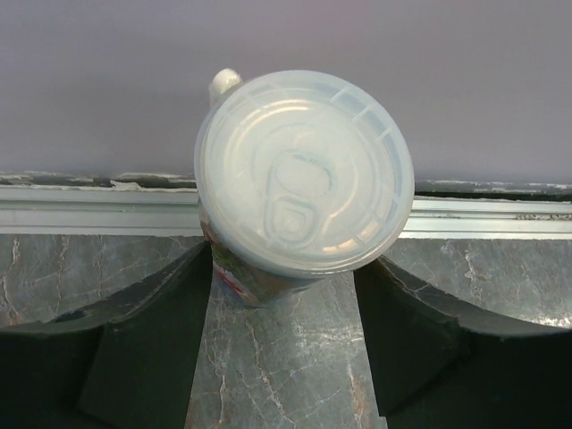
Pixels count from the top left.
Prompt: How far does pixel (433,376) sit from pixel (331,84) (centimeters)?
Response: Around 7.9 centimeters.

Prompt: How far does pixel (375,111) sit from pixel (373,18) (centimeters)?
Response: Around 7.6 centimeters.

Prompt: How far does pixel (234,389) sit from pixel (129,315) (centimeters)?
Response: Around 15.4 centimeters.

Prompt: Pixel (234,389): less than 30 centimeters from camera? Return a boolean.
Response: true

